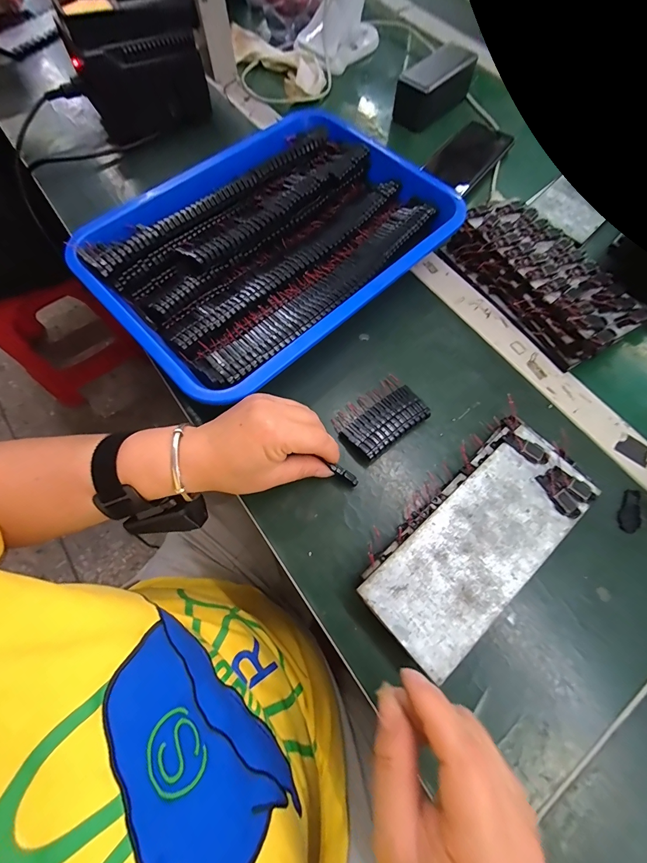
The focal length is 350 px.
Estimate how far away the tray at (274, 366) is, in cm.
37.5
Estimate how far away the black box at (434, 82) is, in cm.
49.5
